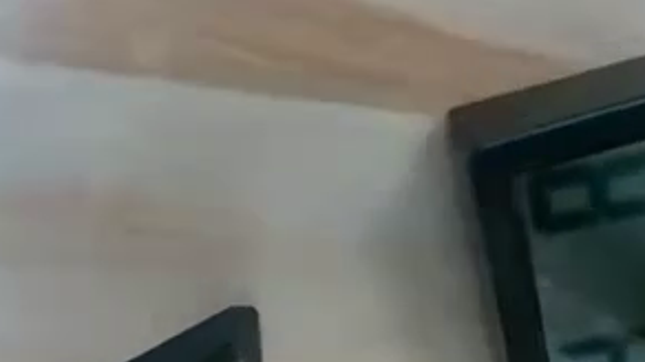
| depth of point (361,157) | 9.2 cm |
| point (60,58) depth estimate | 8.8 cm |
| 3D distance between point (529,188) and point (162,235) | 4.7 cm |
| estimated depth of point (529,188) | 8.3 cm |
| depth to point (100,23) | 8.6 cm |
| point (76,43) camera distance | 8.7 cm |
